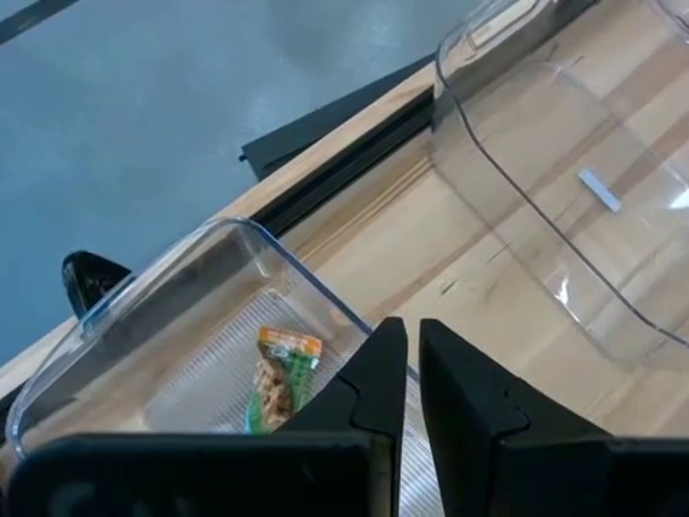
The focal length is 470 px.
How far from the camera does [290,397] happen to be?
30.6 centimetres

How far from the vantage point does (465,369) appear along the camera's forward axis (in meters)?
0.077

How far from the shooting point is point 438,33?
1429 mm

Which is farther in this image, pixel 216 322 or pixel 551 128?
pixel 551 128

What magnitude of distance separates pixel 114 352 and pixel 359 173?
0.215 metres

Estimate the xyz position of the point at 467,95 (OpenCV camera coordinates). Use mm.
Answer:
(101, -134, 377)

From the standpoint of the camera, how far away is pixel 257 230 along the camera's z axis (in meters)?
0.338

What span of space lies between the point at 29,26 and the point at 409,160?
1.645m

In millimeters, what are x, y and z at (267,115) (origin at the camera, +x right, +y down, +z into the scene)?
(-221, -414, 1369)

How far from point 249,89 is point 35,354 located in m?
1.216

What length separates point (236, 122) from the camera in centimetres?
136.8

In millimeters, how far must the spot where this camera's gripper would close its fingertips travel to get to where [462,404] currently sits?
39

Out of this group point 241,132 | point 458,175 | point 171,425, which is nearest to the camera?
point 171,425

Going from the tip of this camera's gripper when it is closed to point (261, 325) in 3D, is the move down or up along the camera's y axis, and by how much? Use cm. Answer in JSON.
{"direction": "down", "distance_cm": 2.7}

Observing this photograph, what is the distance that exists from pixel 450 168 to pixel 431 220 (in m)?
0.046

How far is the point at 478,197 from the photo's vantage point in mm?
355

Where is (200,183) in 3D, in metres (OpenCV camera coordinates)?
(-0.398, -0.209, 1.318)

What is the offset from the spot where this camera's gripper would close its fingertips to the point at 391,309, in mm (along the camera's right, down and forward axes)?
(17, 17, 226)

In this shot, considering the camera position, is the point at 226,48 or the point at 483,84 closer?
the point at 483,84

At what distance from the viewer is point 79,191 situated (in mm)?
1328

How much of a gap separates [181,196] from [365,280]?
3.576 ft

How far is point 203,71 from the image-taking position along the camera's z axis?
1.422 meters

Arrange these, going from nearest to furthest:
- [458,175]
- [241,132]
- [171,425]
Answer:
[171,425]
[458,175]
[241,132]

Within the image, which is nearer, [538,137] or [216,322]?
[216,322]

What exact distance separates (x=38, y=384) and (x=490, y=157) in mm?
358

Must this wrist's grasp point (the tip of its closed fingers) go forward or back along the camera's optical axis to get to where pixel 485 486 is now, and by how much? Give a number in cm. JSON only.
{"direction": "back", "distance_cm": 4.7}

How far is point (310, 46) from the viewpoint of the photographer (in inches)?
56.41
